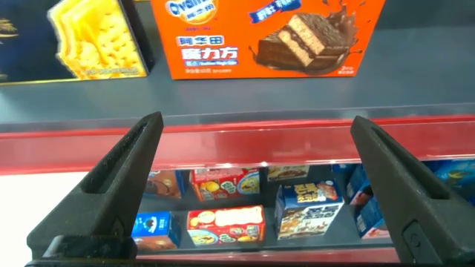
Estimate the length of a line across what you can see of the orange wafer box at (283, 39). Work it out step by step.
Real size ≈ 17.6 cm
Edges: (162, 39), (369, 39)
Size in the image = 369 − 162 = 207 px
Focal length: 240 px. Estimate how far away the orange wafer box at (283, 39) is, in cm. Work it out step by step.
Depth = focal length × real size ÷ size in the image = 240 × 17.6 ÷ 207 = 20.4 cm
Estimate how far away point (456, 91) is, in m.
0.219
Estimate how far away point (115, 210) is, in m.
0.079
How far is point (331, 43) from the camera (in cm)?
21.0
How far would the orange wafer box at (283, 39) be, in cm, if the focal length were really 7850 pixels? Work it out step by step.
Depth = focal length × real size ÷ size in the image = 7850 × 17.6 ÷ 207 = 667.4 cm
